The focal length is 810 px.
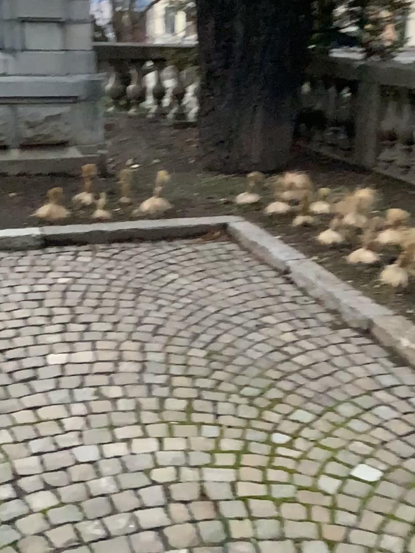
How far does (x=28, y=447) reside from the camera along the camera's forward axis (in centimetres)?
281

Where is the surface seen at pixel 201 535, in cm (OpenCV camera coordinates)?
(-2, 74, 241)

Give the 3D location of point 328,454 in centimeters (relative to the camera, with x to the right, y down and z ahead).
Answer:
(42, 61, 286)

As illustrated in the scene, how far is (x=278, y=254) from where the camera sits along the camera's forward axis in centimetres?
475

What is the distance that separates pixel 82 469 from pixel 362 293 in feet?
6.55

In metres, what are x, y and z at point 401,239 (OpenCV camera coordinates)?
(1.07, -0.20, 4.45)

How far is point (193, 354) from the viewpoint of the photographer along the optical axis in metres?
3.58

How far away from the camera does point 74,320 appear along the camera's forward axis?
389 centimetres

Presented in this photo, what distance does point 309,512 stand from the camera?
2.54 meters

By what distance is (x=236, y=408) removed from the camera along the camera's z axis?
124 inches

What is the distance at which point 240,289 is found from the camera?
4.36 meters

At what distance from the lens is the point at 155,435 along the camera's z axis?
2925mm

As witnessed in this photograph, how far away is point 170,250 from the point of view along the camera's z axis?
16.2ft
